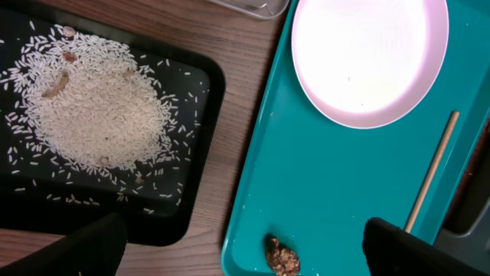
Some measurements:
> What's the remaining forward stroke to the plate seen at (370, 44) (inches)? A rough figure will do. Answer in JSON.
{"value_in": 9}
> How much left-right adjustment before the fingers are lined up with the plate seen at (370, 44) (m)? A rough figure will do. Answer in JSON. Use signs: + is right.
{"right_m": 0.14}
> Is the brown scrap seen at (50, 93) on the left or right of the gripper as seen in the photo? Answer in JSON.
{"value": "left"}
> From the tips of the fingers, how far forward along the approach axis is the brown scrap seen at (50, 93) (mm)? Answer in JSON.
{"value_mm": 149}
